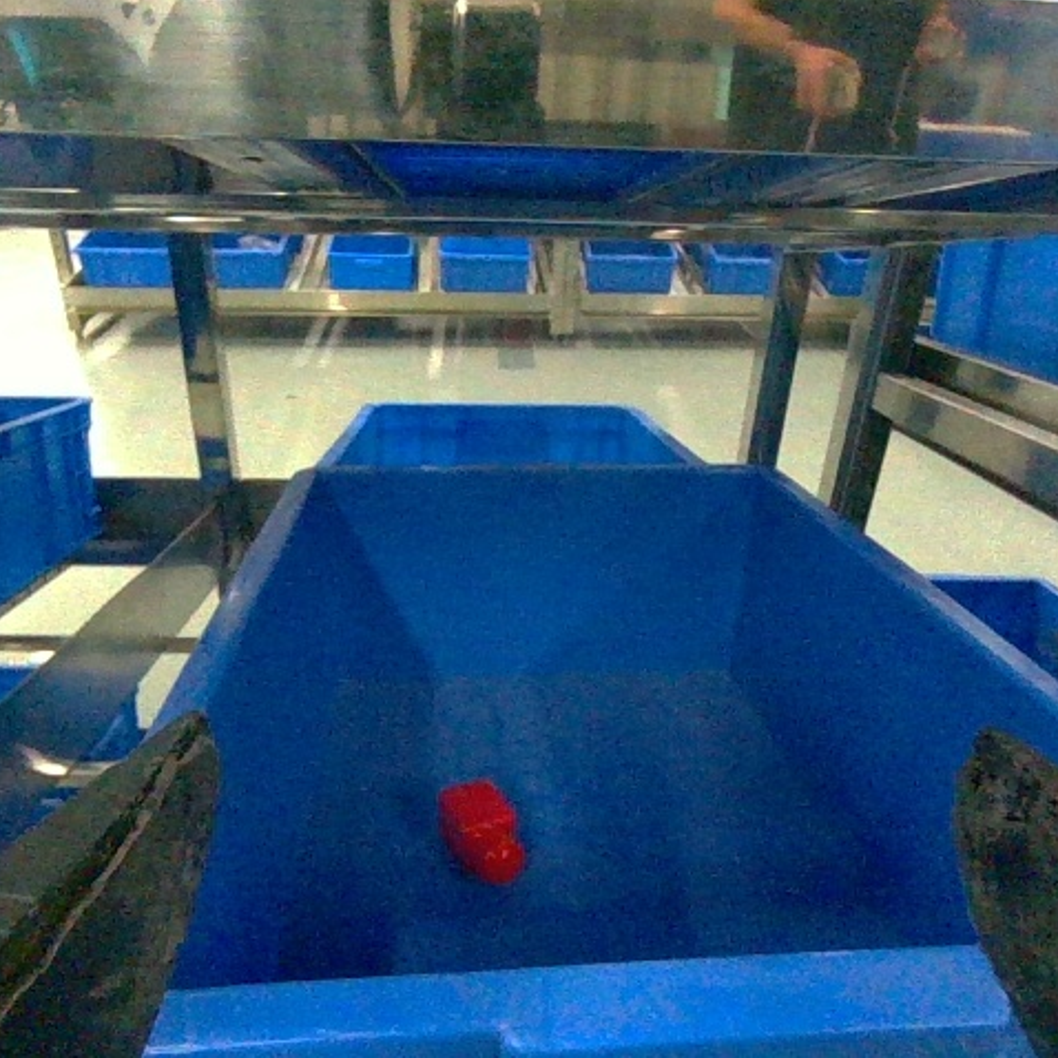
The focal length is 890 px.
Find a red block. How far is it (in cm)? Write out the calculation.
Location: (485, 828)
Opposite edges: (471, 782), (492, 884)
Size in the image = sqrt((492 - 471)^2 + (884 - 782)^2) = 104 px
True size ≈ 5.7 cm
Distance = focal length * true size / size in the image = 890 * 5.7 / 104 = 48.8 cm
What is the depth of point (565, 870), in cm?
49.9
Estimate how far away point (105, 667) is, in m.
0.71
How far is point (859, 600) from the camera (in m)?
0.50
